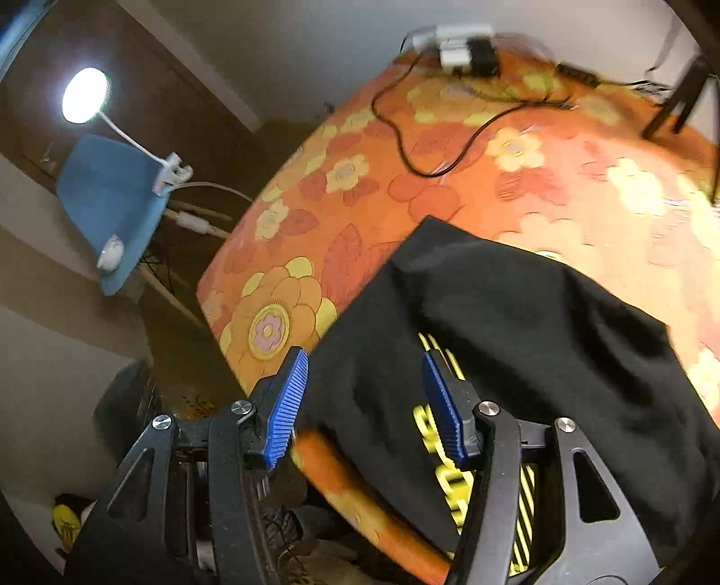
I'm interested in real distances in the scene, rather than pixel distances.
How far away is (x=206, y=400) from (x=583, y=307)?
966 millimetres

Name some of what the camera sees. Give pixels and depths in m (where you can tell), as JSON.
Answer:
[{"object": "blue chair", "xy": [112, 198]}, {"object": "black cloth", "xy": [517, 332], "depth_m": 0.167}]

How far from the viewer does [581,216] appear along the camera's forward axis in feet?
0.592

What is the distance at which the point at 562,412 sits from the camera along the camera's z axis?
0.133 meters

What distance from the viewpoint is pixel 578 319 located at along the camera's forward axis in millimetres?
149

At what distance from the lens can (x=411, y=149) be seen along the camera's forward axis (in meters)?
0.293

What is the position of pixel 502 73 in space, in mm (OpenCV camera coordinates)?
(208, -312, 281)

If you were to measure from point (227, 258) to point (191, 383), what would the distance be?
2.346 ft

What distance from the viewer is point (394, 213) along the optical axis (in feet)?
0.879

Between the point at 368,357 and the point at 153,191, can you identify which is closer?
the point at 368,357

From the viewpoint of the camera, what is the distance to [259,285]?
0.319m

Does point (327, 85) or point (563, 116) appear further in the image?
point (327, 85)

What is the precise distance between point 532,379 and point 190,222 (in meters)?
0.831

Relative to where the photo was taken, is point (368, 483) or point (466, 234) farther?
point (466, 234)

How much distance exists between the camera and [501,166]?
23.3 centimetres

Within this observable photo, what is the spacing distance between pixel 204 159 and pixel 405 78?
1225 mm

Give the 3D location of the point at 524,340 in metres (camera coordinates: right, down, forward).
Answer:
(0.111, 0.038, 0.163)

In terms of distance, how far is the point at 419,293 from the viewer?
8.25 inches
